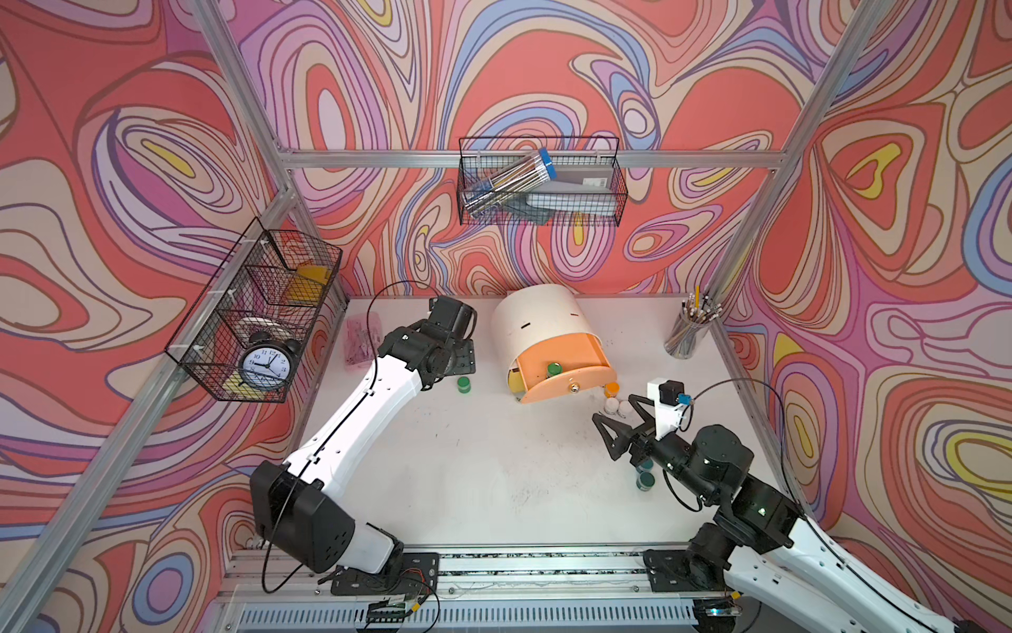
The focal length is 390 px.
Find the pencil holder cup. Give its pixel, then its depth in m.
(697, 313), 0.965 m
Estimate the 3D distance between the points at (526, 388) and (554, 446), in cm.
21.7
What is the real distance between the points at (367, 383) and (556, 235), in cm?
77.1
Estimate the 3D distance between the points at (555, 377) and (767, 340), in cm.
63.7
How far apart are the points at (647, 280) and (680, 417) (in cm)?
72.2
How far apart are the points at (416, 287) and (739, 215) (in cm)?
96.0
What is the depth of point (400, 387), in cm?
49.3
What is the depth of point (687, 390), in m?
0.594
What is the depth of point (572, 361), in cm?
85.3
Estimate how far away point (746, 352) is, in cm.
109.9
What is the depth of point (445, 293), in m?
1.251
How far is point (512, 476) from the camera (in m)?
0.874
